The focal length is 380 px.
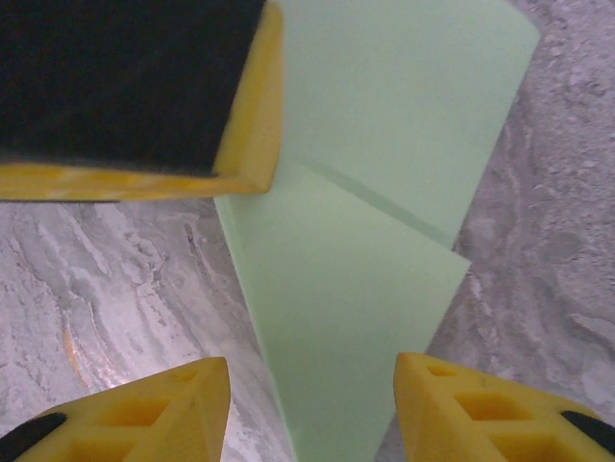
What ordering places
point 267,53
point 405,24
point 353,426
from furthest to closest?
1. point 405,24
2. point 353,426
3. point 267,53

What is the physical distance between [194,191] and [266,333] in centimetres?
7.0

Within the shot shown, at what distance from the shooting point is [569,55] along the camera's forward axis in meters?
0.14

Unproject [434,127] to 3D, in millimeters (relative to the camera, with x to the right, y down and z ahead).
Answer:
(47, -39, 141)

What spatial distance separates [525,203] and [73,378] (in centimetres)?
17.3

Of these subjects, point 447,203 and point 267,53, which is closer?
point 267,53

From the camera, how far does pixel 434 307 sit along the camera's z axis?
131 mm

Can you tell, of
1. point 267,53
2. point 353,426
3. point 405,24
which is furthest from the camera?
point 405,24

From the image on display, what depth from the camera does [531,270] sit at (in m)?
0.13

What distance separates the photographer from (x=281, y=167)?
0.458 ft

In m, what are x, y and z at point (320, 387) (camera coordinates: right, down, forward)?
(0.004, 0.053, 0.128)

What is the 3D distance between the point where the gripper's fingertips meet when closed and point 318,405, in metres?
0.04

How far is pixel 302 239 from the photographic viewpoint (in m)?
0.14

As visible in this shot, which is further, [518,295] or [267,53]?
[518,295]

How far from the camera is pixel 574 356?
0.13 meters

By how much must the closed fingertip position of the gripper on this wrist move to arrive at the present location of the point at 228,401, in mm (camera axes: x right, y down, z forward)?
(-21, 7, 1)

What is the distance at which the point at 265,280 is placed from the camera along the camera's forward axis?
0.13 meters

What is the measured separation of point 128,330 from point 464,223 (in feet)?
0.41

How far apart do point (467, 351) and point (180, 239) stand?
0.11m

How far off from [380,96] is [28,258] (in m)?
0.14

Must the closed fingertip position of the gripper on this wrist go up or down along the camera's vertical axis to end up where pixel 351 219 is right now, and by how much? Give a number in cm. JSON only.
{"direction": "up", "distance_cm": 4.0}

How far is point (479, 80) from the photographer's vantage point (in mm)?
143

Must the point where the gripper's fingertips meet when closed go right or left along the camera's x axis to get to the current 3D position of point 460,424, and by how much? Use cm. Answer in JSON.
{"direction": "right", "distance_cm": 2.3}

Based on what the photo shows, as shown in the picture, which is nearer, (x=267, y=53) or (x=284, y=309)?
(x=267, y=53)

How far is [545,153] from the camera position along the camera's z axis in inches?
5.42

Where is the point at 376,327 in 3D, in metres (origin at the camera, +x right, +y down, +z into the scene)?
(0.023, 0.034, 0.131)

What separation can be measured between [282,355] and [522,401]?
8.0 centimetres
